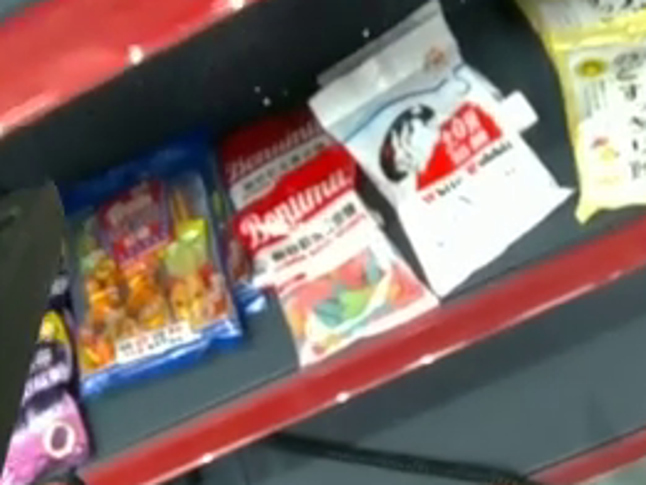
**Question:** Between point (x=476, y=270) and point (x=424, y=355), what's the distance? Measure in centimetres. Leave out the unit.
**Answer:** 8.4

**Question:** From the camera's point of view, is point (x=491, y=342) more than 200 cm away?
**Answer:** No.

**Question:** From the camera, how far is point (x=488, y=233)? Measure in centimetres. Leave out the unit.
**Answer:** 66.7

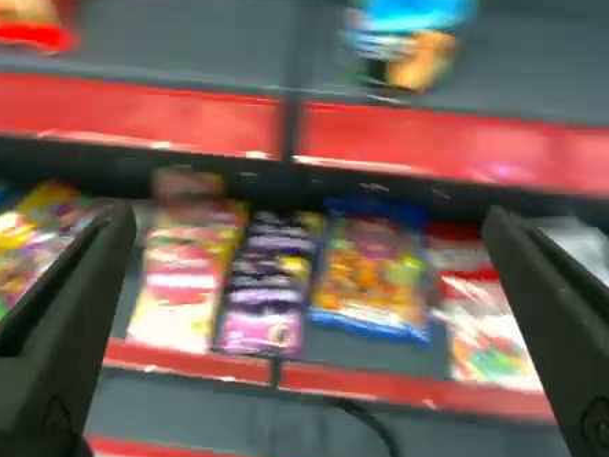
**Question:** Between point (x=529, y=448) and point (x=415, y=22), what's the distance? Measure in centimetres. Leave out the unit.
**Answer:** 96.7

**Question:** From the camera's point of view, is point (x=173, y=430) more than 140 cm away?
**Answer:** No.

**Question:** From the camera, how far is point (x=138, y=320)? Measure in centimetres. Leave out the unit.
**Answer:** 61.6

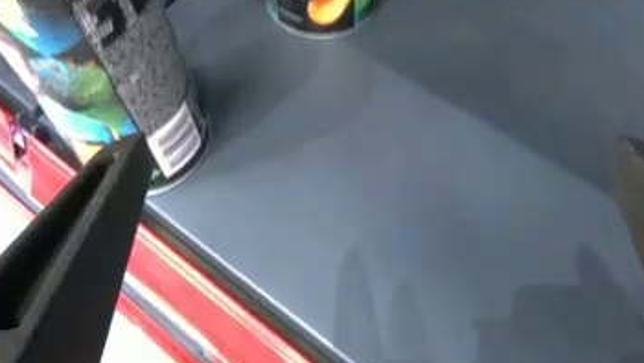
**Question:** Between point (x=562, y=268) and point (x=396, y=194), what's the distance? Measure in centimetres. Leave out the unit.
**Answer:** 8.0

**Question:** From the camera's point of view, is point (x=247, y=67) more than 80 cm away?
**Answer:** No.

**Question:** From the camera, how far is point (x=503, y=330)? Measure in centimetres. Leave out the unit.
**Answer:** 25.2

